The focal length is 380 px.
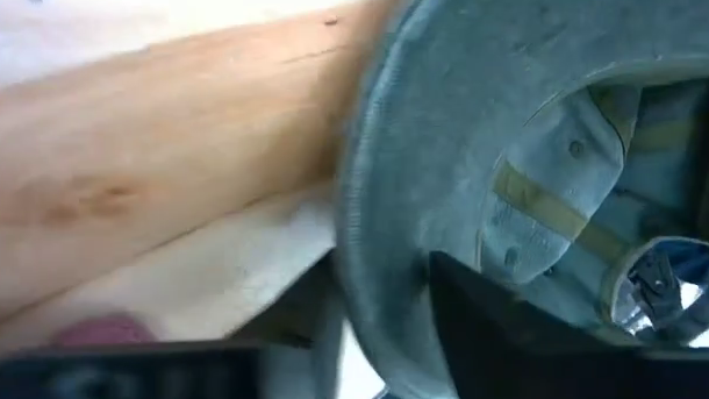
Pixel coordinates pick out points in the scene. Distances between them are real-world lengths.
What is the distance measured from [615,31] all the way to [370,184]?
0.258 feet

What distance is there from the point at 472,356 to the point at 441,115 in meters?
0.06

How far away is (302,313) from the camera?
0.222 feet

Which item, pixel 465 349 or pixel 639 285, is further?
pixel 639 285

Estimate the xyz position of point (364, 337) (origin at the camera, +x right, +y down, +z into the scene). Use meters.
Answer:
(0.002, 0.035, 0.095)

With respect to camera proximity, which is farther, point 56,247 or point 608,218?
point 608,218

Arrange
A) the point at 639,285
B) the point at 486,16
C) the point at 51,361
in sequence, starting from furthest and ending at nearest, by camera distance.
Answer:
the point at 639,285, the point at 486,16, the point at 51,361

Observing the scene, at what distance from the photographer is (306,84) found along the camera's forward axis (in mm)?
77

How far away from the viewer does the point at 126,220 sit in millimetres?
68

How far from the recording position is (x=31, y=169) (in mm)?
54

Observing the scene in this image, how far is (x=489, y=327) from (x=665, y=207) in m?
0.11

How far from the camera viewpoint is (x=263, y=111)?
74mm

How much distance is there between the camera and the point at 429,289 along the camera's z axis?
4.19 inches

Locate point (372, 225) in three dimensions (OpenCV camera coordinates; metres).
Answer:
(0.004, 0.006, 0.091)

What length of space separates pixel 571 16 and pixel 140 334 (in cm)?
12.9

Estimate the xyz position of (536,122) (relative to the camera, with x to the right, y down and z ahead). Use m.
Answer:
(0.055, -0.023, 0.113)

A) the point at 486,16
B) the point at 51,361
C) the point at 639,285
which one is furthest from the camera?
the point at 639,285

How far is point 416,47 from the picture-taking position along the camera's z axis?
3.24 inches

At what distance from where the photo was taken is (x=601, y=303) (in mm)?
134

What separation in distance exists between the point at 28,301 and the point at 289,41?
65mm

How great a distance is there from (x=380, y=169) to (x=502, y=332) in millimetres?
44

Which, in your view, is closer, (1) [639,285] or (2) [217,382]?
(2) [217,382]

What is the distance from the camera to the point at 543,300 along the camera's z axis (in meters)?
0.13
